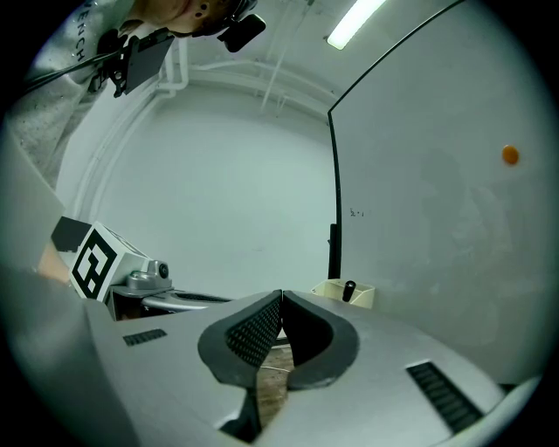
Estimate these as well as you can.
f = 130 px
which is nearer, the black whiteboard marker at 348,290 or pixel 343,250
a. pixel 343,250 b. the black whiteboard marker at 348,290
b
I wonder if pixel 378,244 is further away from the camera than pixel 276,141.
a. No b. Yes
a
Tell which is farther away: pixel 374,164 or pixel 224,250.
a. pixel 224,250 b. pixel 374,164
a
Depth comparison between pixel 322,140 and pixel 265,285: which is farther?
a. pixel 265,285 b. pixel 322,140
b
